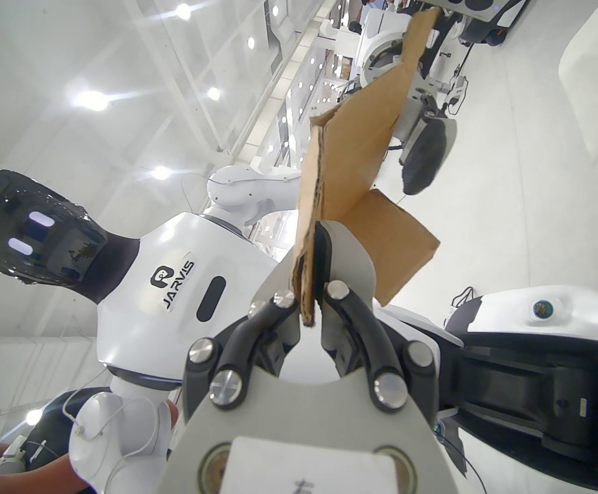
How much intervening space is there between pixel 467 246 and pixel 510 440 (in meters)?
1.290

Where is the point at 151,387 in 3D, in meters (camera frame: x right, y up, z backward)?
(-0.245, -0.227, -0.317)

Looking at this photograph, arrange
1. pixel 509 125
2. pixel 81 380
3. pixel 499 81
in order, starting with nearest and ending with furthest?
1. pixel 509 125
2. pixel 499 81
3. pixel 81 380

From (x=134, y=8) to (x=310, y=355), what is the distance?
502.9cm

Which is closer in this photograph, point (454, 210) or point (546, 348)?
point (546, 348)

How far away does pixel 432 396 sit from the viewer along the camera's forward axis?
0.191 ft

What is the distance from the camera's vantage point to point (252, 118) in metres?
5.603

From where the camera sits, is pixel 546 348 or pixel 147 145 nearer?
pixel 546 348

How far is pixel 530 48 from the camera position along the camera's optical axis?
1.439m

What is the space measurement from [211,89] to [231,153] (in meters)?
1.444

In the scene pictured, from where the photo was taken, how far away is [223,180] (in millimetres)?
475

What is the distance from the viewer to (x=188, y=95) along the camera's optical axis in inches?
164.52

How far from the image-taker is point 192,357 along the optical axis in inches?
2.66

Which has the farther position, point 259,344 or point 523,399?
point 523,399

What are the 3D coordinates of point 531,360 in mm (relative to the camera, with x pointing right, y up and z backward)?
(597, -332, -579)

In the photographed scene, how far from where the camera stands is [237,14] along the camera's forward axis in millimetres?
4219

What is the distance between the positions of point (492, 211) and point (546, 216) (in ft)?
1.299

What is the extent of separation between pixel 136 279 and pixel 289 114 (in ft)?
22.524

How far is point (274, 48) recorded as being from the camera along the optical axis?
17.789 ft

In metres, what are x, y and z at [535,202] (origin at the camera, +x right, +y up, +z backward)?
(1.180, 0.187, -1.150)

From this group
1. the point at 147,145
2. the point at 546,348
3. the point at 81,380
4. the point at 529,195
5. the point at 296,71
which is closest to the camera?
the point at 546,348

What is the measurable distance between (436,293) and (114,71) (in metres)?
5.045

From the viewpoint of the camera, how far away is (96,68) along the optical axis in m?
2.778
